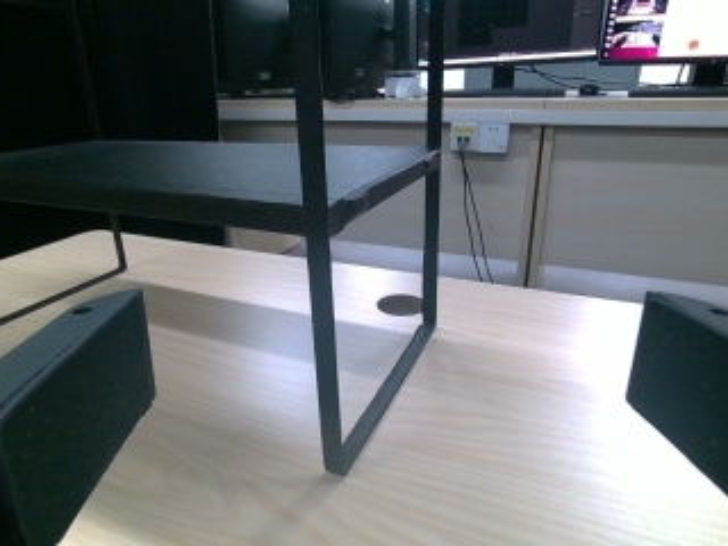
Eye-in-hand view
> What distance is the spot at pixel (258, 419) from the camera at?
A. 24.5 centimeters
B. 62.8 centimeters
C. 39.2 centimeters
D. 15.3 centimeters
A.
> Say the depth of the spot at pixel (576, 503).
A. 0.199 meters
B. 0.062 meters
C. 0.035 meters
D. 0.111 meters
A.
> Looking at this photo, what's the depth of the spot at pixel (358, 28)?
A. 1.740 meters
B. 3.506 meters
A.
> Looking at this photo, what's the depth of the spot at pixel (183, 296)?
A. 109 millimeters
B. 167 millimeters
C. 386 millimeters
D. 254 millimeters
C.
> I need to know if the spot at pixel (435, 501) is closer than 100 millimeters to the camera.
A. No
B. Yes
A.
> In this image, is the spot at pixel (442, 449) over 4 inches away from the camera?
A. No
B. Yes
B.
